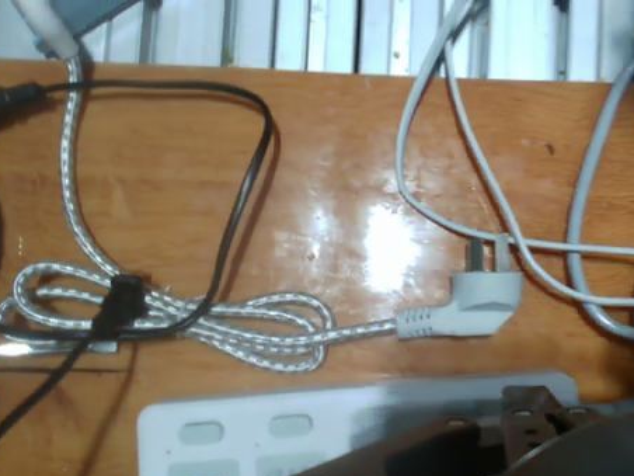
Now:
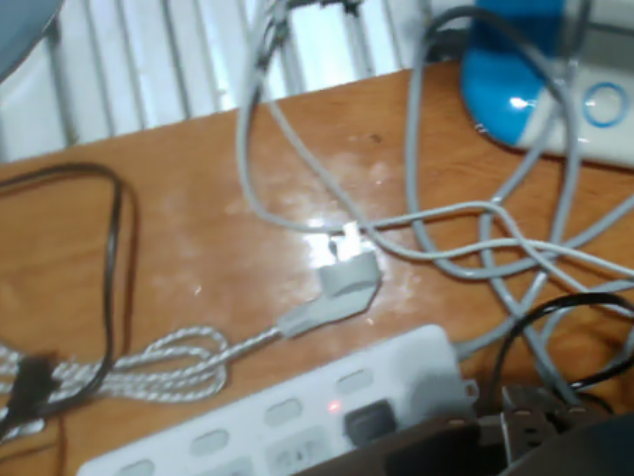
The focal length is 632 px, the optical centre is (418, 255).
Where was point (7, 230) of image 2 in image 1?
[139, 136]
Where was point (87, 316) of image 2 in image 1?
[195, 250]
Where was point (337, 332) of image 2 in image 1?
[452, 347]
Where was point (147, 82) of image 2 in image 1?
[327, 21]
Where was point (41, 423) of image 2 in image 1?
[114, 345]
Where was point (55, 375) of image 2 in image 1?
[147, 301]
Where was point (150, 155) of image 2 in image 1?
[308, 99]
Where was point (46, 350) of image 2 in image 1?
[141, 271]
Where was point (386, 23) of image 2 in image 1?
[596, 27]
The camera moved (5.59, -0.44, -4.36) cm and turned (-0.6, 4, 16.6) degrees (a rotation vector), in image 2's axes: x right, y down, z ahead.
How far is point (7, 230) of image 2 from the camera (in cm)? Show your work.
Same point in image 1: (139, 136)
Lens distortion: small
Corrected for the turn = (139, 136) rotated by (0.6, -4, -16.6) degrees = (60, 219)
Disparity in x = 60 − 7 = 53 px
Pixels from centre = 60 − 418 = -358 px
Depth = (focal length × move right − pixels from centre × move ahead) / disparity = (632 × 5.59 − (-358) × (-4.36)) / 53 = (3532.88 − 1560.88) / 53 = 1972 / 53 = 37.2 cm
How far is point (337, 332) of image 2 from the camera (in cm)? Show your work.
Same point in image 1: (452, 347)
Lens distortion: small
Corrected for the turn = (452, 347) rotated by (0.6, -4, -16.6) degrees = (432, 333)
Disparity in x = 432 − 337 = 95 px
Pixels from centre = 432 − 418 = 14 px
Depth = (focal length × move right − pixels from centre × move ahead) / disparity = (632 × 5.59 − 14 × (-4.36)) / 95 = (3532.88 − (-61.04)) / 95 = 3593.92 / 95 = 37.8 cm
